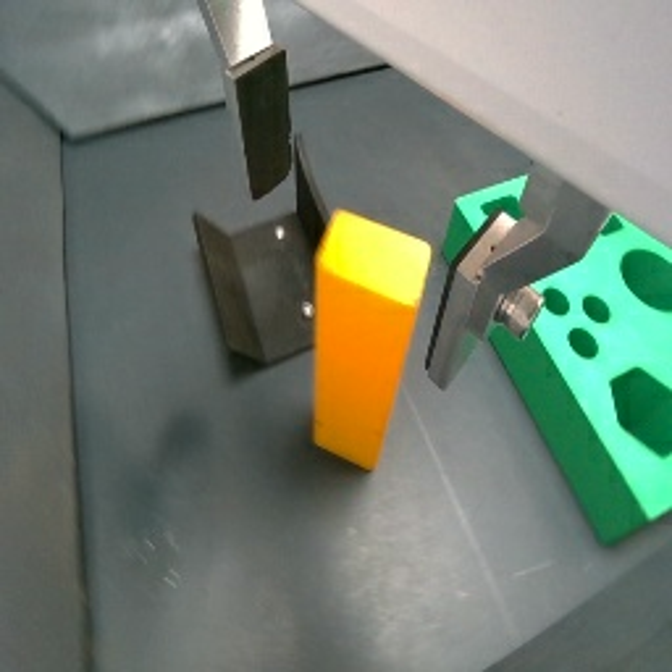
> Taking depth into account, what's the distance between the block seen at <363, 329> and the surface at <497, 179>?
About 33.2 centimeters.
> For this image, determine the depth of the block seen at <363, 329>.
About 20.7 centimeters.
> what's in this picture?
a robot gripper is over a grey surface with an upright orange-yellow block, a dark bracket-like holder and a green block with holes of different shapes.
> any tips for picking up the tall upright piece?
grip its sides gently, then lift straight up
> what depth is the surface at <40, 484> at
25.9 centimeters or so.
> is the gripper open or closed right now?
the gripper is open.
